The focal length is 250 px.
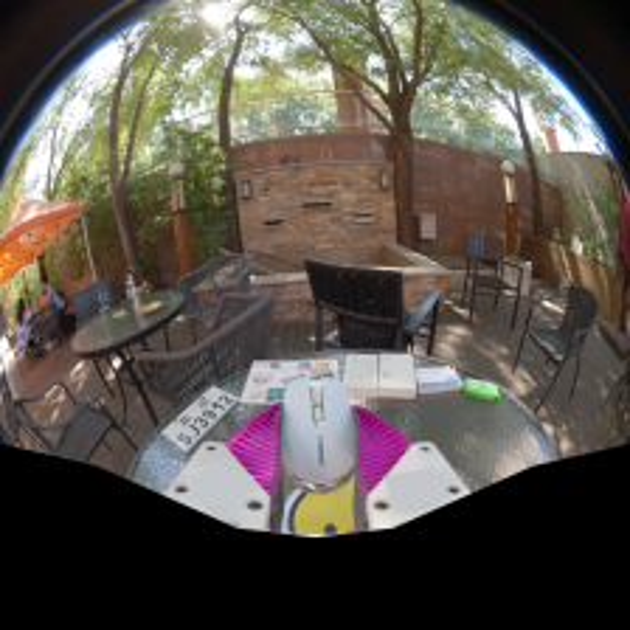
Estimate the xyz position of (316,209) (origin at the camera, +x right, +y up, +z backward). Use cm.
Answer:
(1.6, 167.7, -370.2)

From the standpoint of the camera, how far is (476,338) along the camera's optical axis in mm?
1862

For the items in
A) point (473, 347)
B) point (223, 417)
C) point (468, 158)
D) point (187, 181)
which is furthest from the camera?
point (468, 158)

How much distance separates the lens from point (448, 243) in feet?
13.174

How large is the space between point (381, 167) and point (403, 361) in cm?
390.6

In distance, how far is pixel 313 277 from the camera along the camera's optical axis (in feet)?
3.687

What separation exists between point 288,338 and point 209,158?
9.114 feet

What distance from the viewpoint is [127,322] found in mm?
943

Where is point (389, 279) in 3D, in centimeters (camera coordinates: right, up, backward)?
(27.2, 12.6, -87.2)

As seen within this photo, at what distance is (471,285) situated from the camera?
9.262ft

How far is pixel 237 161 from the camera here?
3.426m

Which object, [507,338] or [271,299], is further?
[507,338]

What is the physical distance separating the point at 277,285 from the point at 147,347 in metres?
1.286

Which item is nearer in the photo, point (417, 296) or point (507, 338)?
point (507, 338)

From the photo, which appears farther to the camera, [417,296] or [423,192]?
[423,192]

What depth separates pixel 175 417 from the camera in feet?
1.372

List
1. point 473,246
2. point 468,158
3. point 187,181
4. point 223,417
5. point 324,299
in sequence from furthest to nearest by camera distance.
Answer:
point 468,158
point 187,181
point 473,246
point 324,299
point 223,417

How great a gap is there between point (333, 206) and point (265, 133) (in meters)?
1.783

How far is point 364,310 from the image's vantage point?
3.405 feet

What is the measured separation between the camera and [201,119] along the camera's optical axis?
8.671 feet

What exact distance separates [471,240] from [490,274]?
3.869 ft

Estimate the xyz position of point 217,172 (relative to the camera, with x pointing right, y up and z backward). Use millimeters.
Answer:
(-1383, 2004, -2871)

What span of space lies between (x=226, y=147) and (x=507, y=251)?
16.217 ft
